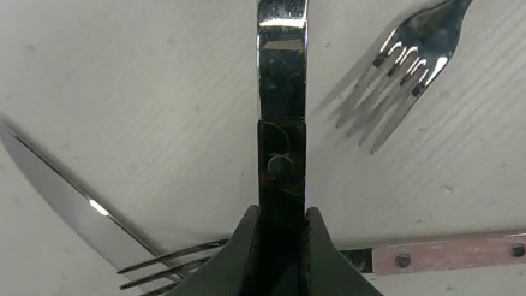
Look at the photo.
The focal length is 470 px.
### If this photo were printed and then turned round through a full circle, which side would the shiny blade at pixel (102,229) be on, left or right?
Left.

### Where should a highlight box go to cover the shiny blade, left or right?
Left.

